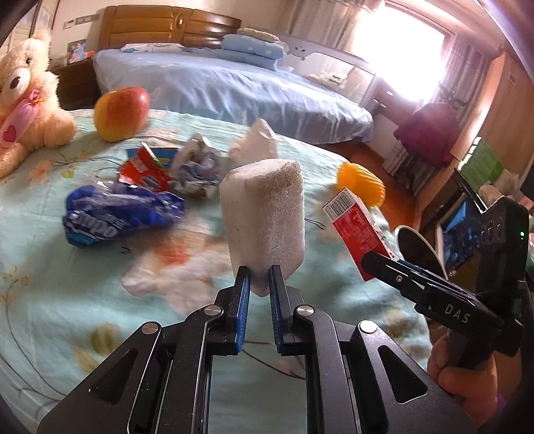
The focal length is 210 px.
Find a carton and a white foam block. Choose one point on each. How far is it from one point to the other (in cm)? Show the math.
Carton: at (357, 230), depth: about 16.7 cm
White foam block: at (264, 214), depth: about 10.1 cm
Difference across the image: about 8.6 cm
Depth difference = 16.7 - 10.1 = 6.6 cm
Straight-line distance = sqrt(difference across the image^2 + depth difference^2) = sqrt(8.6^2 + 6.6^2) = 10.8 cm
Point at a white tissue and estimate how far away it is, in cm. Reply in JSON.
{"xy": [257, 140], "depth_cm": 22.8}
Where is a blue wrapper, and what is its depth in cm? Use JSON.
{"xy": [117, 214], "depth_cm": 12.6}
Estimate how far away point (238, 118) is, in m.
0.483
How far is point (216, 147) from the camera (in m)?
0.289
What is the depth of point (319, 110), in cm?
75.8
